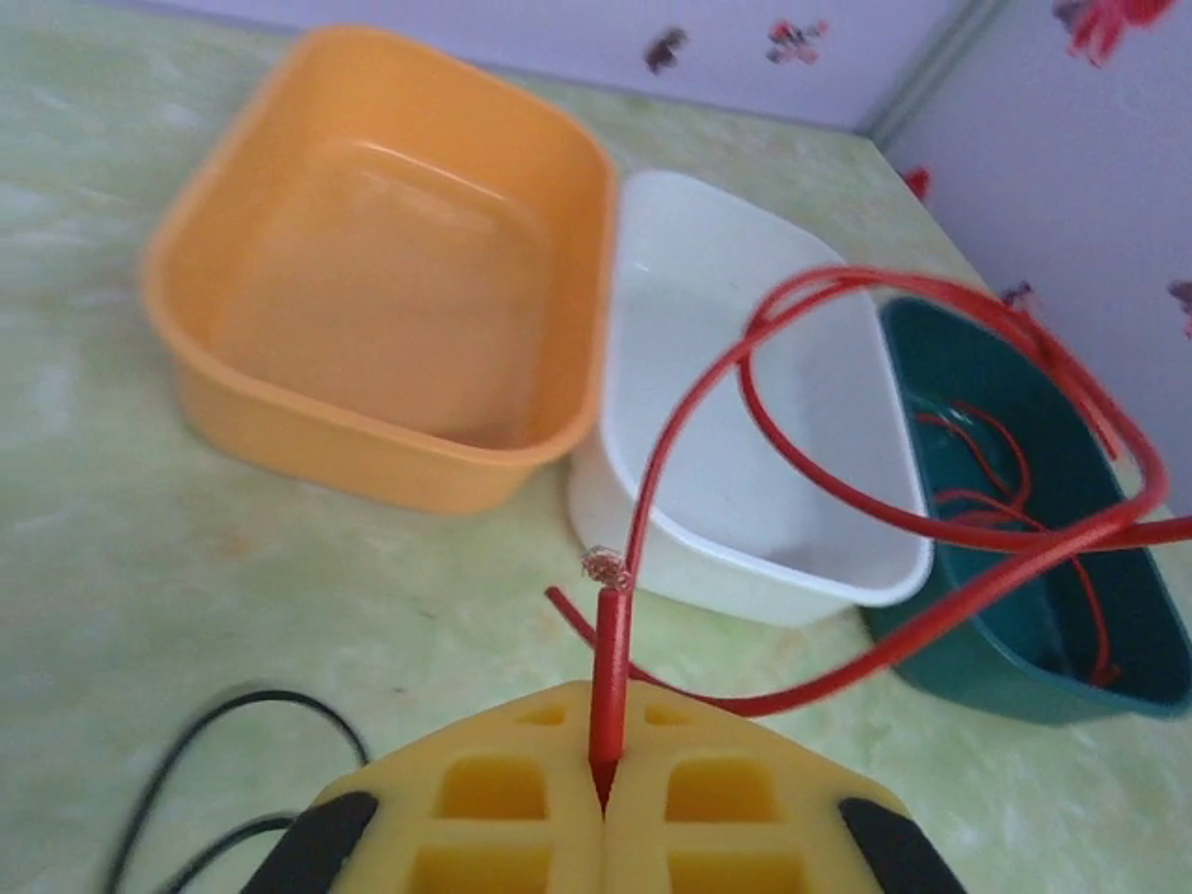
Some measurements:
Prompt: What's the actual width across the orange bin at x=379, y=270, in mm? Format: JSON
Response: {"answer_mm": 164}

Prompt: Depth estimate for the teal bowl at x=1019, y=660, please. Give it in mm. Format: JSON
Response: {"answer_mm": 304}

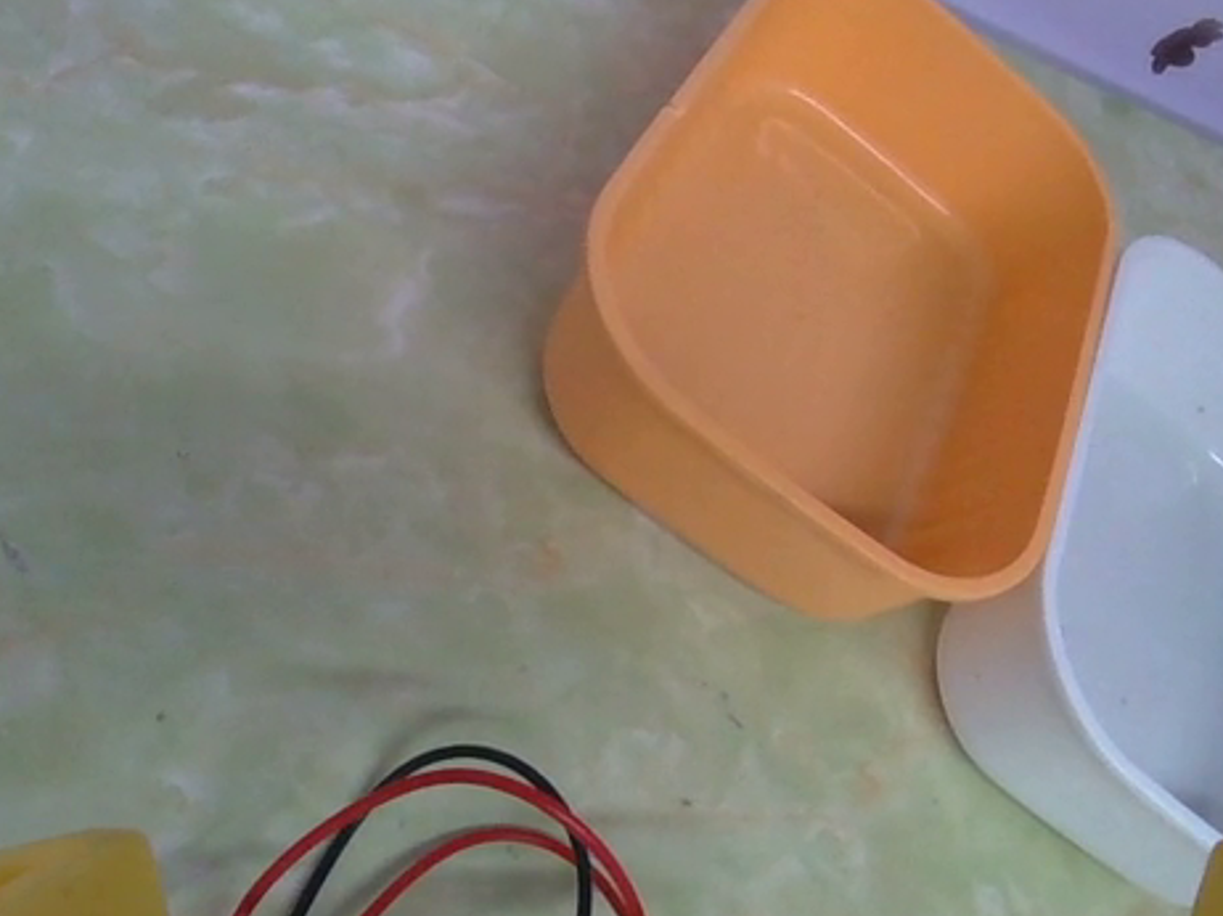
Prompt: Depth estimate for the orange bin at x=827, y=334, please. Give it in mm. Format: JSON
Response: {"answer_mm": 390}

